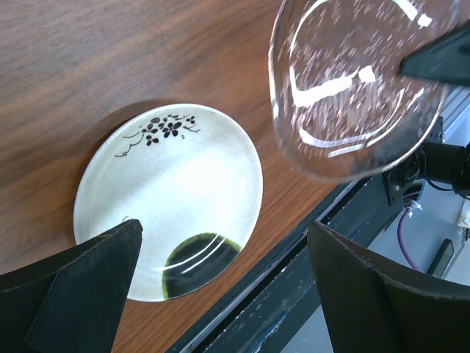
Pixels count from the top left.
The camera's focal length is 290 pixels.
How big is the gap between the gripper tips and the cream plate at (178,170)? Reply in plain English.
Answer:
About 3.1in straight-line.
